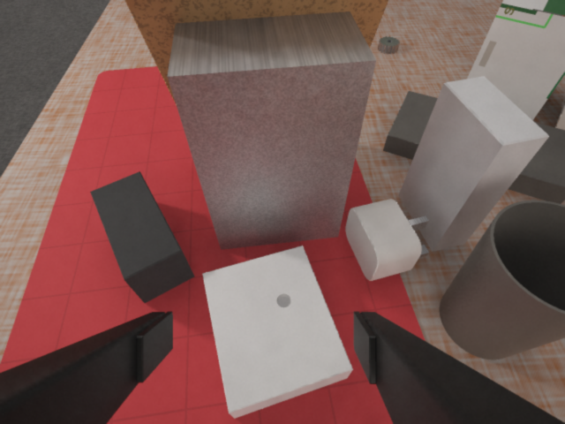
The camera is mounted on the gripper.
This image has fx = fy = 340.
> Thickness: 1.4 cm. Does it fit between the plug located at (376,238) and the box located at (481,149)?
No
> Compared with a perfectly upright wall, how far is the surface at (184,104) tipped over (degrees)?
0°
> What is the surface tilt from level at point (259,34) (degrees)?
0°
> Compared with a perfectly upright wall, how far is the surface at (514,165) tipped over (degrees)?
0°
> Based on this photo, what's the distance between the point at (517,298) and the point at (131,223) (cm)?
20.1 cm
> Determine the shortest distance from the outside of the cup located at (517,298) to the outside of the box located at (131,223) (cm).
15.2 cm
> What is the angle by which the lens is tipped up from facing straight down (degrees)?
37°
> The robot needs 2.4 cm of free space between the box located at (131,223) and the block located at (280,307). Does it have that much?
No
